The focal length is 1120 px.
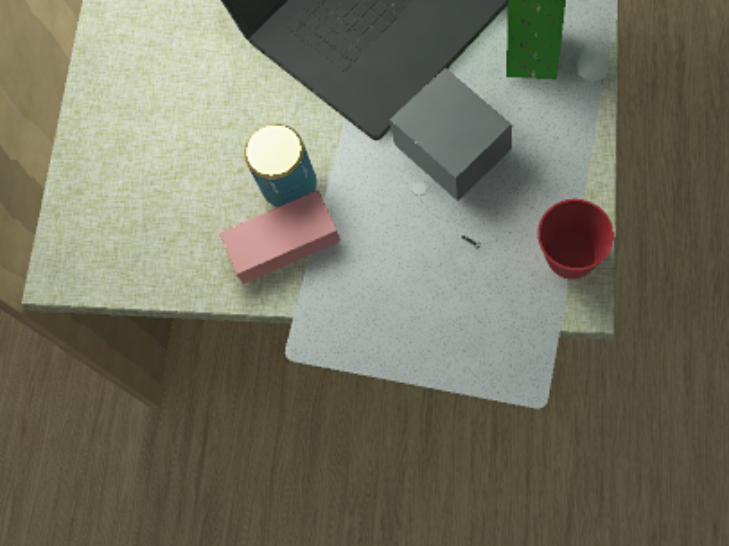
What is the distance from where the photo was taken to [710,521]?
1891 millimetres

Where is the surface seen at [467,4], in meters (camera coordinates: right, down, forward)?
(0.142, -0.370, 1.519)

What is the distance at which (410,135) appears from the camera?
4.581 feet

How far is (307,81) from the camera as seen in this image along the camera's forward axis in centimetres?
150.9

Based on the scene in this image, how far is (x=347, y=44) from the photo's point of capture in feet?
4.98

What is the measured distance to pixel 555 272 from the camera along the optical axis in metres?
1.39

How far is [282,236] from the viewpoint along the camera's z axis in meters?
1.42

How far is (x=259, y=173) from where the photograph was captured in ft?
4.49

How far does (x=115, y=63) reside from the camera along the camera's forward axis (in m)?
1.56

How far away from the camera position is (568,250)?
1.41 metres
